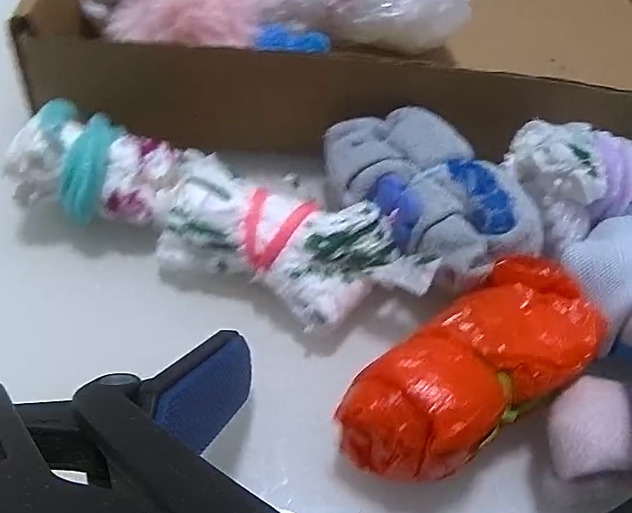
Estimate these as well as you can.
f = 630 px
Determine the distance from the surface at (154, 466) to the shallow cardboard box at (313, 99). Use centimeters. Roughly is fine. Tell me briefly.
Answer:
It comes to 15 cm.
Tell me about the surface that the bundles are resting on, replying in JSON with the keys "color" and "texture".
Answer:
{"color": "white", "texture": "smooth"}
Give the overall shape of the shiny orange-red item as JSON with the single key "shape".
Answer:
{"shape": "elongated and rounded, pinched in the middle"}
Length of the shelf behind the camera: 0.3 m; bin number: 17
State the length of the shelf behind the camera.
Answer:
0.3 m
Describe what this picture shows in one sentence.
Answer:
Several soft bundles tied or wrapped with colourful bands, including a shiny orange-red one, lie on a white surface in front of a cardboard box, with a black and blue gripper at the lower left.
